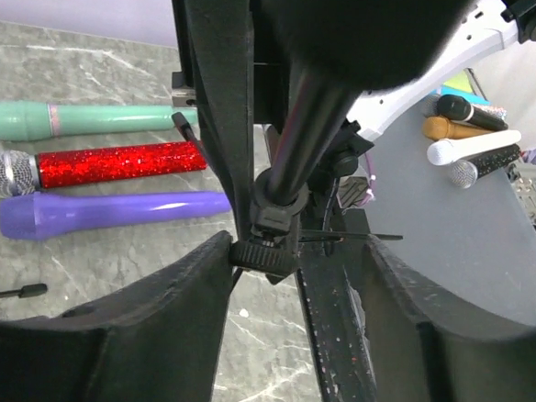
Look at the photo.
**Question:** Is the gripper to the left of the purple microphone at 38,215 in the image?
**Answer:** No

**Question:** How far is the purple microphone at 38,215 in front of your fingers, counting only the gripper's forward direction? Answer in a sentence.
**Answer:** Looking down the gripper's axis, the fingertips are behind the purple microphone at 38,215 by 14.2 cm.

